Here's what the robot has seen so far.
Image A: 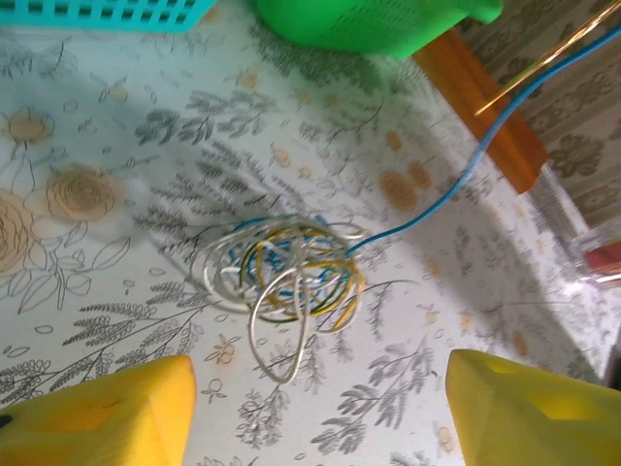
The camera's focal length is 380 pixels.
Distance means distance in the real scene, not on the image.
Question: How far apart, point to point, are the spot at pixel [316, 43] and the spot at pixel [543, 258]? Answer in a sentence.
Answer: The direct distance between the spot at pixel [316, 43] and the spot at pixel [543, 258] works out to 0.318 meters.

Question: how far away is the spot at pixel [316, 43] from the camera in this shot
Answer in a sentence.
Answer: Measured from the camera, the spot at pixel [316, 43] is 0.309 meters away.

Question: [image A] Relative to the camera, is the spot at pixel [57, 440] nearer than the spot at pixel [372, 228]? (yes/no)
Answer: yes

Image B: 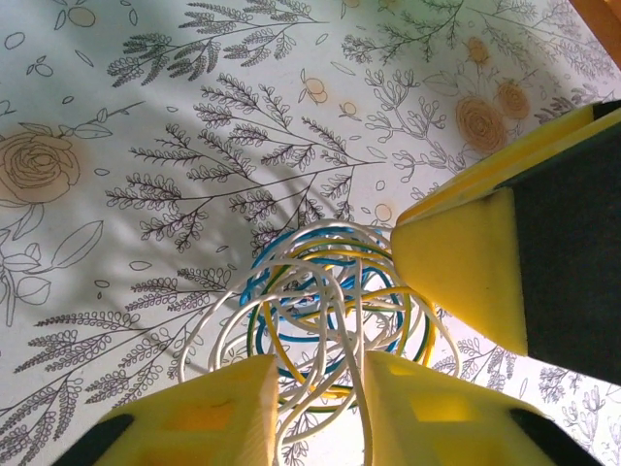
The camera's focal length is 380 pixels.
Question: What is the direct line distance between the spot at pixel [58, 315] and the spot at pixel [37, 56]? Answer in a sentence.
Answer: A straight line from the spot at pixel [58, 315] to the spot at pixel [37, 56] would be 0.095 meters long.

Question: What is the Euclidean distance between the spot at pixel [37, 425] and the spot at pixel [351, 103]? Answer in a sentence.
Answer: A straight line from the spot at pixel [37, 425] to the spot at pixel [351, 103] would be 0.176 meters long.

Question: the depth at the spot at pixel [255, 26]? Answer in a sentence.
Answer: Looking through the camera, the spot at pixel [255, 26] is about 0.178 meters away.

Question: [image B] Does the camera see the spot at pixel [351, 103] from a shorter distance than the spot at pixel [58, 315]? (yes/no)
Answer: no

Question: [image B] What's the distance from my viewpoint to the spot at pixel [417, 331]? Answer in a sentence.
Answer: Seen from the camera, the spot at pixel [417, 331] lies at a depth of 0.167 meters.

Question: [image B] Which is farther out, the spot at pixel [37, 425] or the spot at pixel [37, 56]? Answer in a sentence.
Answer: Seen from the camera, of the spot at pixel [37, 425] and the spot at pixel [37, 56] the further one is the spot at pixel [37, 56].

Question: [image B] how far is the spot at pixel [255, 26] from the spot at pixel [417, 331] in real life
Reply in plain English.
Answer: Straight-line distance, the spot at pixel [417, 331] to the spot at pixel [255, 26]: 0.159 meters.

